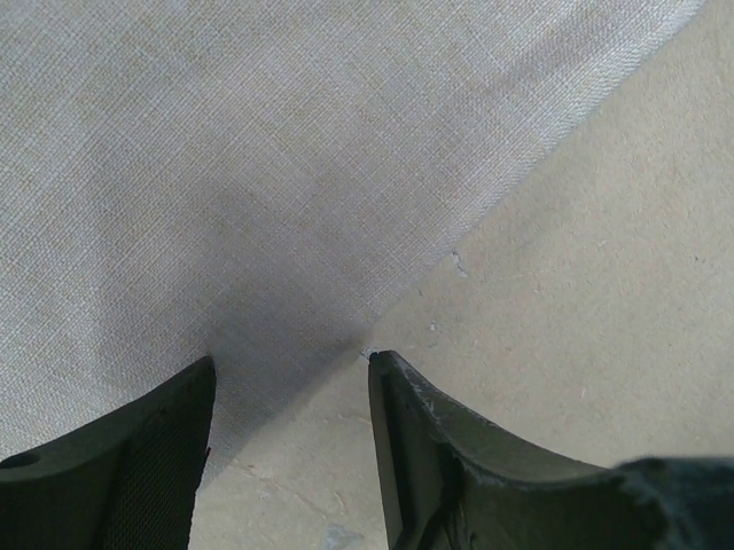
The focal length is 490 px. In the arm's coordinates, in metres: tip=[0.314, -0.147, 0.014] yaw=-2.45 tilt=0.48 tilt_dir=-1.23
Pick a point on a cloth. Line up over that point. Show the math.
Cloth: at (156, 183)
Where the gripper would land: (295, 352)
Offset right in the image ≈ -0.035 m
Offset up in the image ≈ 0.055 m
Image right, in the arm's axes = (cos(yaw), sin(yaw)) = (cos(-2.45), sin(-2.45)) = (-0.770, -0.638)
Image up, in the arm's axes = (-sin(yaw), cos(yaw)) = (0.638, -0.770)
Move = offset right × image right + offset up × image up = -0.035 × (-0.770, -0.638) + 0.055 × (0.638, -0.770) = (0.062, -0.020) m
Goal = tip + move = (0.314, -0.147) + (0.062, -0.020) = (0.376, -0.167) m
Distance to move = √(0.062² + (-0.020)²) = 0.065 m
Lined up before moving (within 0.02 m)? 0.065 ≥ 0.02, so no
